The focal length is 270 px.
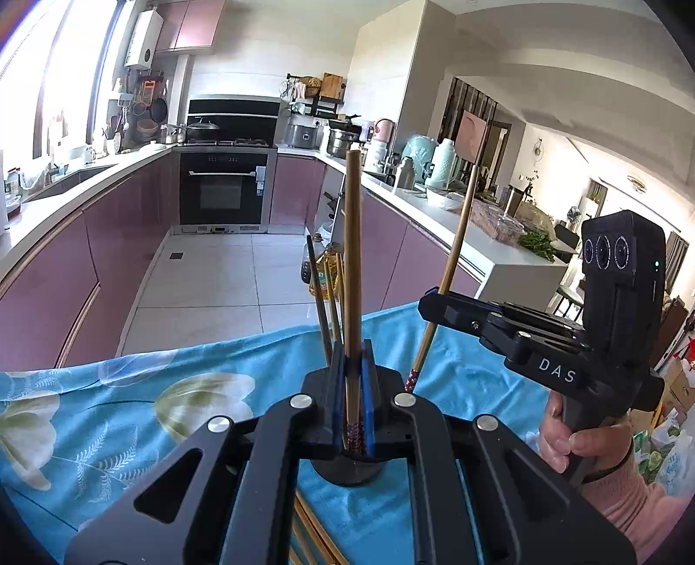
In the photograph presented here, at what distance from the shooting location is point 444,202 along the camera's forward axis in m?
1.015

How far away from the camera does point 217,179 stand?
6.343ft

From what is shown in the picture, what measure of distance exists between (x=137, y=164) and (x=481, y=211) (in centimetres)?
172.0

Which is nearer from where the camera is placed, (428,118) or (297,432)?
(297,432)

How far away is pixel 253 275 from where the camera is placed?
1794 millimetres

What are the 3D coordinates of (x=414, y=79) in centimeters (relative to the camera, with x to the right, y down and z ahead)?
(42.3, -133.4, 136.7)

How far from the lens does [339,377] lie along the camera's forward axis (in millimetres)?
96

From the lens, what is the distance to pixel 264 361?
341 mm

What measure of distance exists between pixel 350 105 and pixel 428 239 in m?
2.036

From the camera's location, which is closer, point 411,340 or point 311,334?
point 311,334

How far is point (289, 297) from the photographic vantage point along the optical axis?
66.27 inches

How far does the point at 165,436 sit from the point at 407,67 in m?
2.058

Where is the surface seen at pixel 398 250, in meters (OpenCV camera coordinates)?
(0.198, -0.124, 1.076)

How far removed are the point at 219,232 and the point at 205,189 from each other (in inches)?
16.74

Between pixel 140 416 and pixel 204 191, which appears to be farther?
pixel 204 191

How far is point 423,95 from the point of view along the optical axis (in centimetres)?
145.8

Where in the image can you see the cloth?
[109, 417]

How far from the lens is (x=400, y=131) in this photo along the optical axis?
157.4 centimetres
